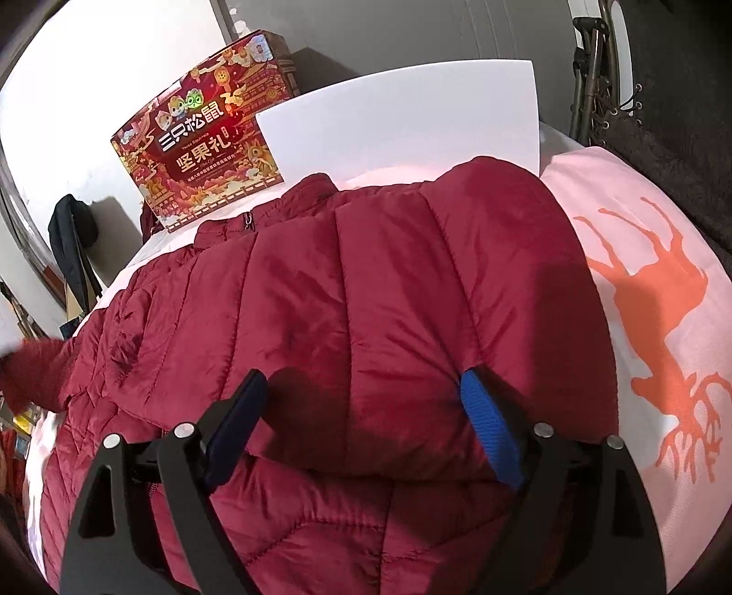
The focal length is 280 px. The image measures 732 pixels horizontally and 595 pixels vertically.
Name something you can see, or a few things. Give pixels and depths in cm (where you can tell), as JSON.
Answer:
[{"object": "dark garment", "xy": [69, 229]}, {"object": "pink sheet", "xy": [641, 275]}, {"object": "red gift box", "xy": [201, 151], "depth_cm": 41.2}, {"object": "dark red quilted jacket", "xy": [366, 275], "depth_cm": 14.4}, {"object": "white board", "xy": [403, 119], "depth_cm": 26.6}]

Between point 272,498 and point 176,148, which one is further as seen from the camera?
point 176,148

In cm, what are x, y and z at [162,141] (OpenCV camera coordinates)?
(-39.1, -31.0, 37.7)

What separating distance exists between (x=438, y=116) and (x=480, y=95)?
0.176ft

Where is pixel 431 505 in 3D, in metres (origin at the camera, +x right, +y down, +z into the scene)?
(0.026, 0.077, 0.083)

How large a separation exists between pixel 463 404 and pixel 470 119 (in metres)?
0.280

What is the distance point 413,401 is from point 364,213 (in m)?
0.116

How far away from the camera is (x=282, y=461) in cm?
10.1

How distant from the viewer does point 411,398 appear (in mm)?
106

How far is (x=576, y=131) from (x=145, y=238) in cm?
111.4

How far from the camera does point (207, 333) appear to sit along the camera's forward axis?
15.4 cm

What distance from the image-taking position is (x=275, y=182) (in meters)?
0.481

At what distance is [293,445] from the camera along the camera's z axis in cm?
10.3

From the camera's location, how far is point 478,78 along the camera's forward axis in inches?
7.77

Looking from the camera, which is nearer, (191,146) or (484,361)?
(484,361)

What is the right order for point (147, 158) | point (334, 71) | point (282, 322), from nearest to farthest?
point (282, 322) → point (147, 158) → point (334, 71)

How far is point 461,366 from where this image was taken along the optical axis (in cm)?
11.1

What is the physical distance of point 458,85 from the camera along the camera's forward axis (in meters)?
0.212
